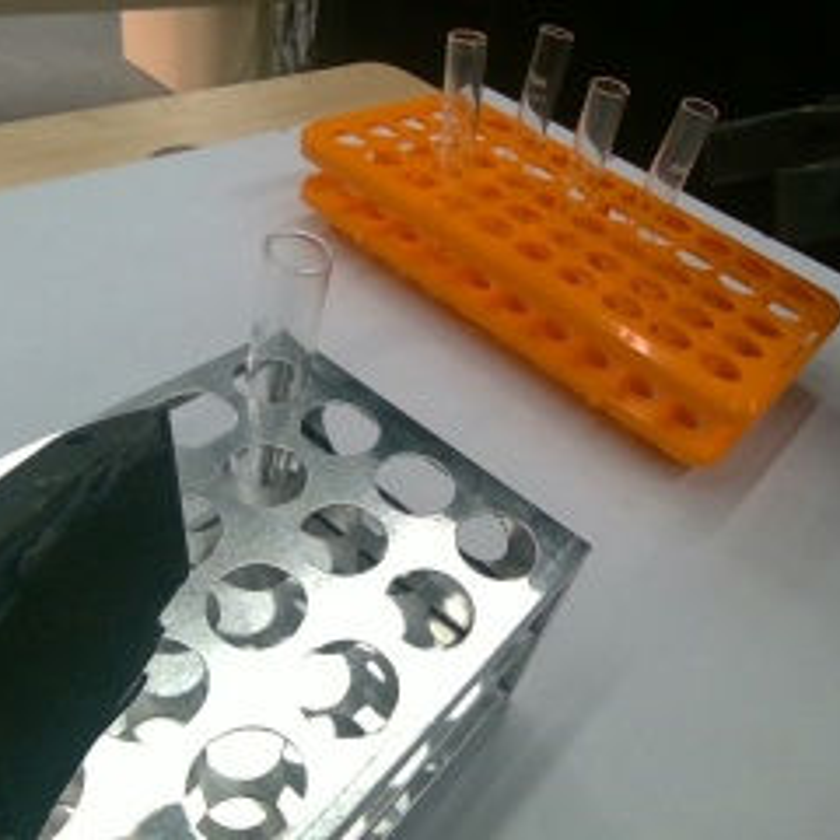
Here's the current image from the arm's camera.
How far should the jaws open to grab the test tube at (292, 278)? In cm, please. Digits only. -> 1.3
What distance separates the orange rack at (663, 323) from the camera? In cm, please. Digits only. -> 30.2
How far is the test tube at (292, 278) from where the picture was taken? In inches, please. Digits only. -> 6.3
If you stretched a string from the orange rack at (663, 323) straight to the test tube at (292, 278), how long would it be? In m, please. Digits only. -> 0.182
